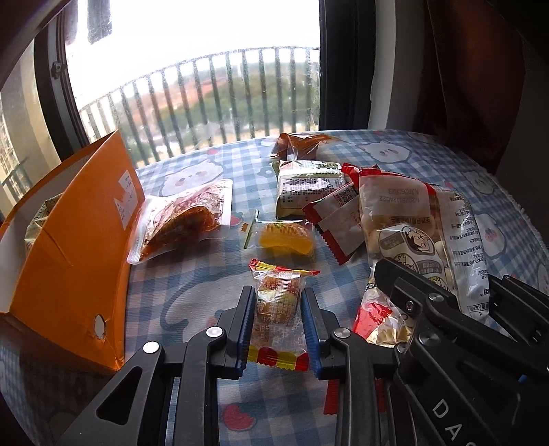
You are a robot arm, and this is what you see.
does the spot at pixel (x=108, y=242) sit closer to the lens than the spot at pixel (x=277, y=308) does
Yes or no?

No

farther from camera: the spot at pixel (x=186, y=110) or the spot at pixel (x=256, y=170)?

The spot at pixel (x=186, y=110)

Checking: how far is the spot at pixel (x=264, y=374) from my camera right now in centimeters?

12.3 centimetres

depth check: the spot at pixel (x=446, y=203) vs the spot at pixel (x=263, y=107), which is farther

The spot at pixel (x=263, y=107)

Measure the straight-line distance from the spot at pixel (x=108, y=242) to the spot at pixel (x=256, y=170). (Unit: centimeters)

21.2 centimetres

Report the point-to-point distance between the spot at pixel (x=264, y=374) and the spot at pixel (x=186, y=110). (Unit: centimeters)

61.3 centimetres

